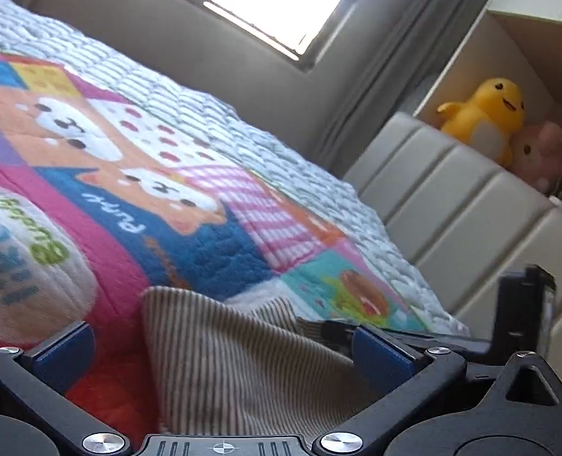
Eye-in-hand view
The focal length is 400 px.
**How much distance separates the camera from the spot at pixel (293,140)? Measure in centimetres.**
213.5 centimetres.

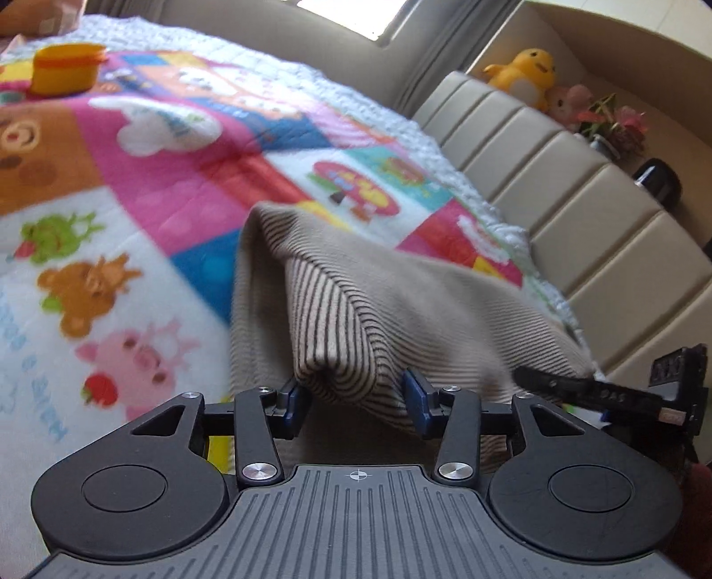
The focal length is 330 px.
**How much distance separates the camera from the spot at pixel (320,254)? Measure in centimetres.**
16.9 centimetres.

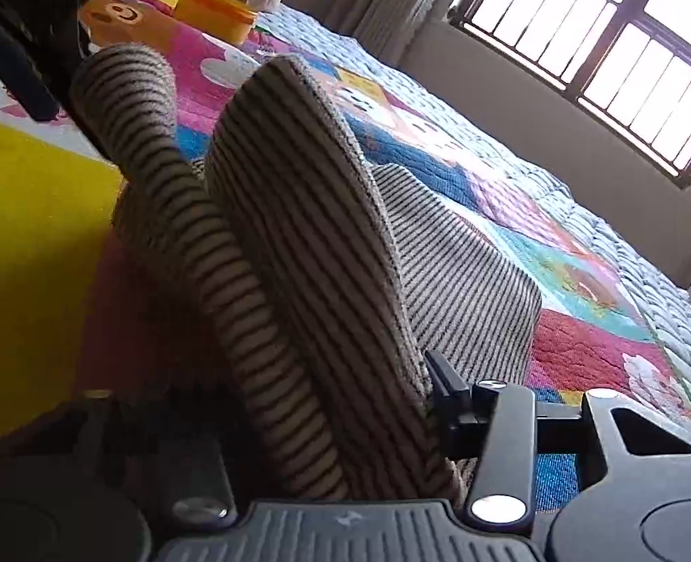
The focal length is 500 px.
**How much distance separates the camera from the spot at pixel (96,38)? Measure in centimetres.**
37.8 centimetres.

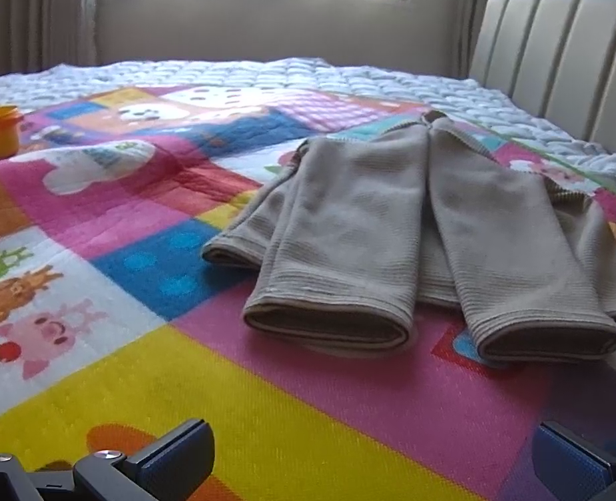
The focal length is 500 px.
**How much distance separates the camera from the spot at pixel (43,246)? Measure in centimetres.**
34.2 centimetres.

